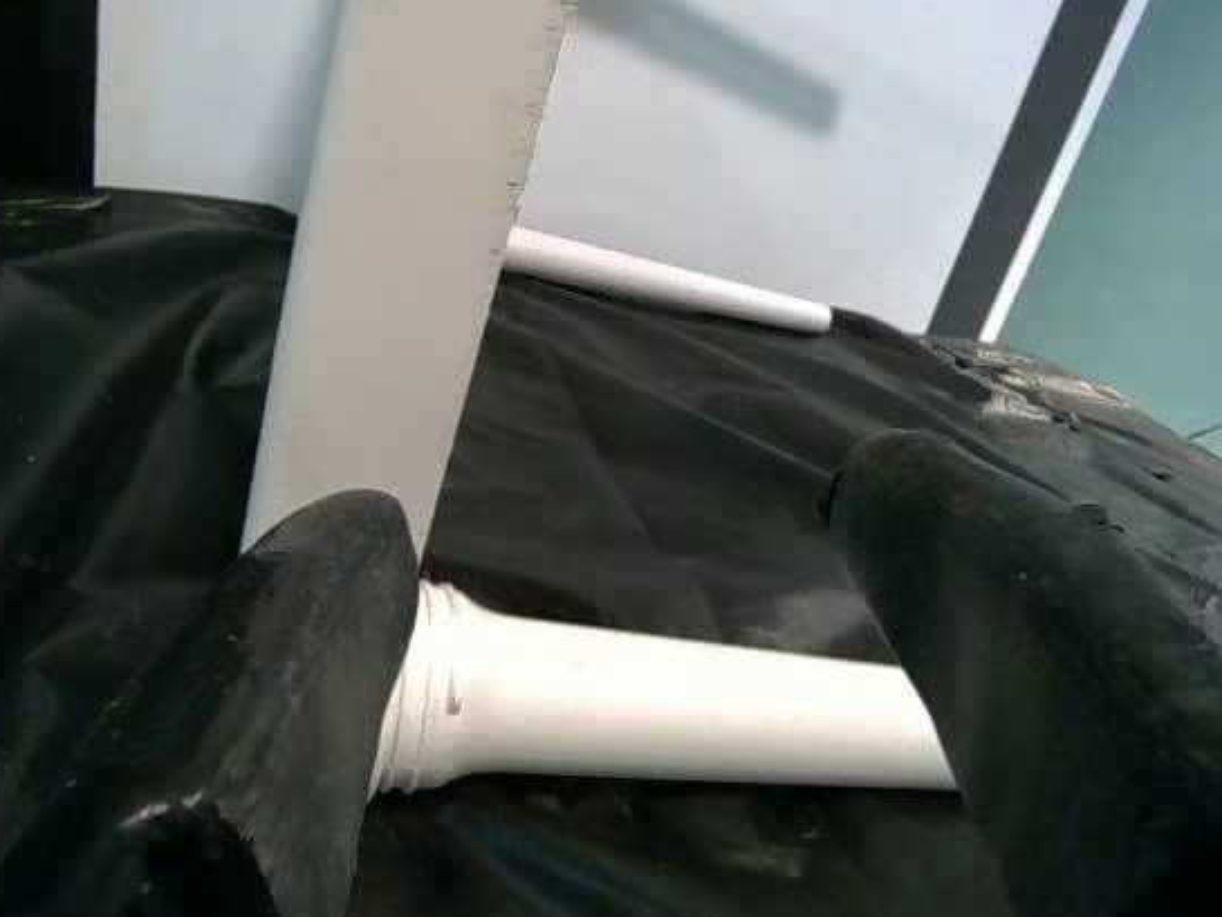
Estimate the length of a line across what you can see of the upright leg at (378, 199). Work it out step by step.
Physical size ≈ 3.7 cm
Opposite edges: (307, 186), (510, 224)
Apparent size = sqrt((510 - 307)^2 + (224 - 186)^2) = 207 px
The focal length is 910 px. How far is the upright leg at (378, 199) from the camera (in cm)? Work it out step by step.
Distance from the camera = focal length * physical size / apparent size = 910 * 3.7 / 207 = 16.3 cm
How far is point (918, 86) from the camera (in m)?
0.827
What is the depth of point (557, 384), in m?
0.486
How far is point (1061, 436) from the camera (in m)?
0.625
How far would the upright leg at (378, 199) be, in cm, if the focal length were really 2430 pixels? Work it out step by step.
Distance from the camera = focal length * physical size / apparent size = 2430 * 3.7 / 207 = 43.4 cm
